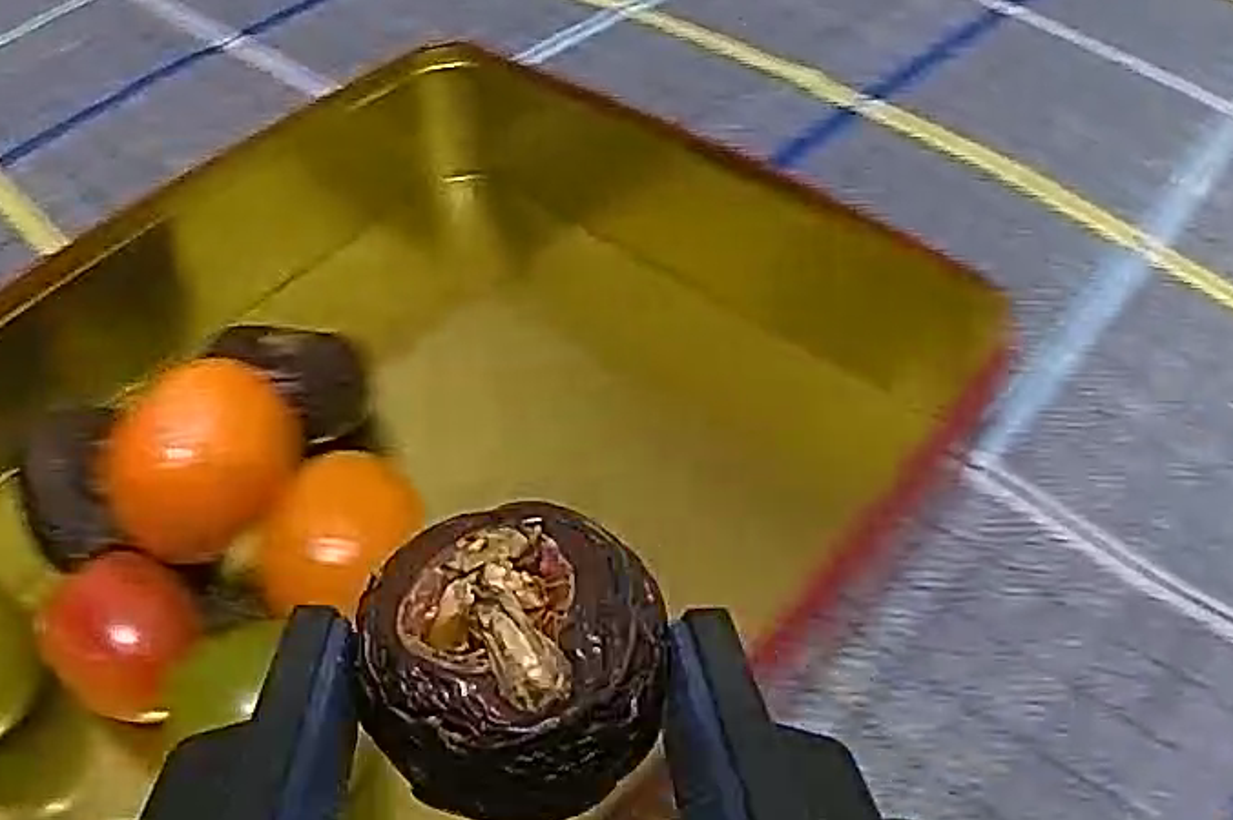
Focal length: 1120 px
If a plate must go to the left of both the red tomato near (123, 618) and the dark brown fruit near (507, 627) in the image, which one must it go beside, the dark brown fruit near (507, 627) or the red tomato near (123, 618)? the red tomato
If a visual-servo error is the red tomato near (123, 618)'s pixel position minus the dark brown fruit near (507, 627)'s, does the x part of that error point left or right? left
